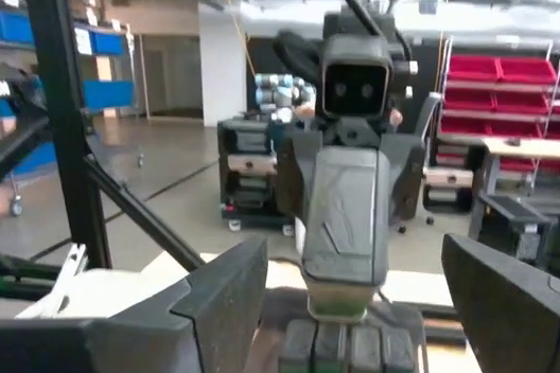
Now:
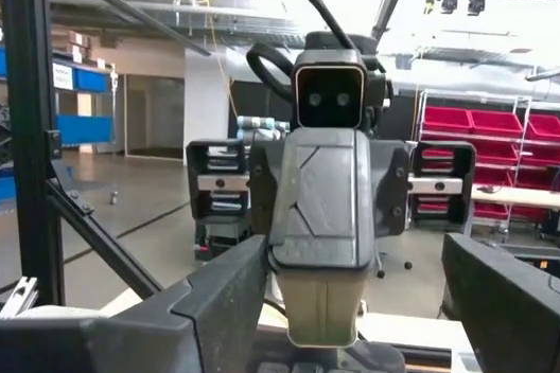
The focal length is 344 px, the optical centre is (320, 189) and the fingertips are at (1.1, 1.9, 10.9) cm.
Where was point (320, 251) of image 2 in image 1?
[343, 266]
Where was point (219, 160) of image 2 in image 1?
[246, 141]
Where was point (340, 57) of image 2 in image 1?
[367, 49]
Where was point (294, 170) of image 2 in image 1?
[323, 191]
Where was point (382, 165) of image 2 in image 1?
[399, 163]
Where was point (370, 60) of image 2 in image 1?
[396, 52]
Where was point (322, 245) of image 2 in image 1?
[345, 261]
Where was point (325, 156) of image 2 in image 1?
[350, 178]
